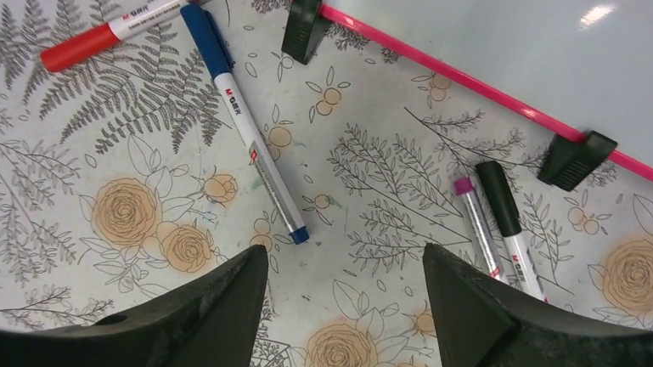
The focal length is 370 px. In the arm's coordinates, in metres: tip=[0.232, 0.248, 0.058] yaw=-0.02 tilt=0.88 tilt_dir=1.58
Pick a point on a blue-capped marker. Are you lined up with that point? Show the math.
Blue-capped marker: pixel (199, 19)
Spot straight below the gripper: (348, 241)
Offset right in the image ≈ -0.080 m
Offset up in the image ≈ 0.120 m
Image right, in the arm's axes = (cos(yaw), sin(yaw)) = (cos(-0.02), sin(-0.02)) = (1.000, -0.020)
Image up, in the arm's axes = (-sin(yaw), cos(yaw)) = (0.020, 1.000)
Move = offset right · image right + offset up · image up = -0.080 · (1.000, -0.020) + 0.120 · (0.020, 1.000) = (-0.078, 0.122) m
Target = tip + move = (0.232, 0.248) + (-0.078, 0.122) = (0.154, 0.370) m
Length of the move = √((-0.078)² + 0.122²) = 0.145 m
Lined up (within 0.02 m)? 0.145 ≥ 0.02, so no
